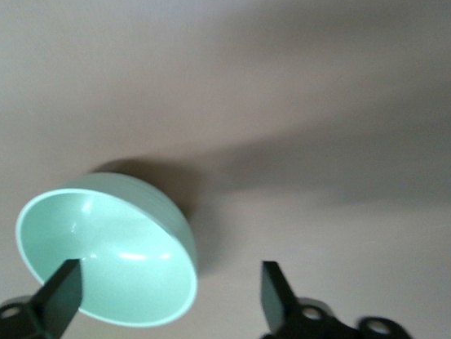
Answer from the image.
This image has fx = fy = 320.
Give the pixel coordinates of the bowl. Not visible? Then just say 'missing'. <108, 258>
